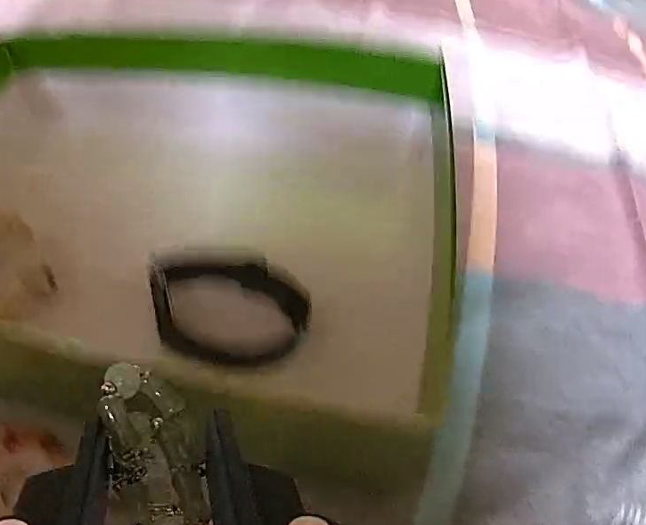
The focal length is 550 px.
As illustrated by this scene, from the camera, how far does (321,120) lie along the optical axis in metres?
0.318

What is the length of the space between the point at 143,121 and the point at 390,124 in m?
0.156

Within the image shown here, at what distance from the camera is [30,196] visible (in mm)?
294

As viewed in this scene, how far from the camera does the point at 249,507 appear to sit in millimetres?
83

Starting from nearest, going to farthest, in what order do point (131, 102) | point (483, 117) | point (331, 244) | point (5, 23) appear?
point (331, 244) → point (131, 102) → point (483, 117) → point (5, 23)

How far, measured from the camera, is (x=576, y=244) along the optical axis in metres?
0.296

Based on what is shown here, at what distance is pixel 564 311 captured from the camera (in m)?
0.267

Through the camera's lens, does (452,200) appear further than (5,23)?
No

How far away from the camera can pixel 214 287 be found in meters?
0.261

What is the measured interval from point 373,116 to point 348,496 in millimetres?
205

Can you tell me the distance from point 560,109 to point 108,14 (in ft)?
1.310

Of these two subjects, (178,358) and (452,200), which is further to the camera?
(178,358)

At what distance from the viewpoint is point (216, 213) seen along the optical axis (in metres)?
0.291

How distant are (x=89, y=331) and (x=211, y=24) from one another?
0.307 metres

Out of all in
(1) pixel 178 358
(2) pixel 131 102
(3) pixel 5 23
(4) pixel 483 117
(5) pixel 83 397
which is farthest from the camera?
(3) pixel 5 23

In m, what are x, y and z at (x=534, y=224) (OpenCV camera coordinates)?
(0.125, -0.022, 0.303)

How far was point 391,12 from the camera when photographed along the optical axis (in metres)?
0.463

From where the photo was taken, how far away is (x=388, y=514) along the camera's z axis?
200 mm

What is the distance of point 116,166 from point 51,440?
0.174 meters

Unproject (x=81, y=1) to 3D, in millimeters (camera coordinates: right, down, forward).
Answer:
(-224, -269, 469)

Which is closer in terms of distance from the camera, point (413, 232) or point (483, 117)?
point (413, 232)

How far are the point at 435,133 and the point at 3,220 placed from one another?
226mm

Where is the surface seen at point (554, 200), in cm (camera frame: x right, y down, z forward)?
(14.6, -3.8, 31.7)
